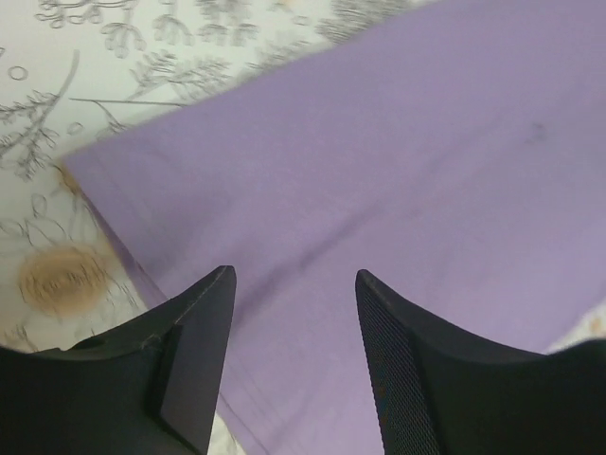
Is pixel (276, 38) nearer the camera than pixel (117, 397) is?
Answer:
No
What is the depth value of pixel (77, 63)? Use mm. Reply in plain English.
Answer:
Looking through the camera, pixel (77, 63) is about 169 mm away.
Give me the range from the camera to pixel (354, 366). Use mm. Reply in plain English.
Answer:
In this image, the depth of pixel (354, 366) is roughly 276 mm.
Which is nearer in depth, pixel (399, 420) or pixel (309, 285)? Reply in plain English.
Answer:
Pixel (399, 420) and pixel (309, 285) differ in depth, and the closer of them is pixel (399, 420).
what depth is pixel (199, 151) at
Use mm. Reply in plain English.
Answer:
Pixel (199, 151) is at a depth of 199 mm.
